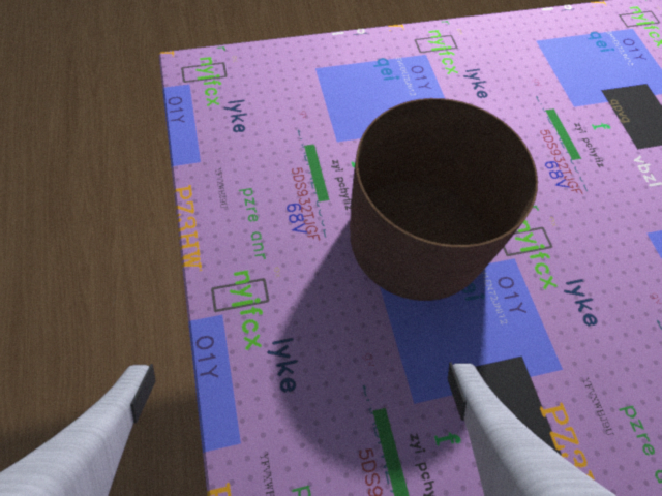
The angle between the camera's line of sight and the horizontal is 62 degrees.
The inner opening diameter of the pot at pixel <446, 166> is 11 centimeters.
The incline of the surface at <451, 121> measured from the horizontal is 89 degrees.
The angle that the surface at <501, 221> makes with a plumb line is 3 degrees.
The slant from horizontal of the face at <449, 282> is 87 degrees.
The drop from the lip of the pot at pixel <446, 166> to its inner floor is 9 centimeters.
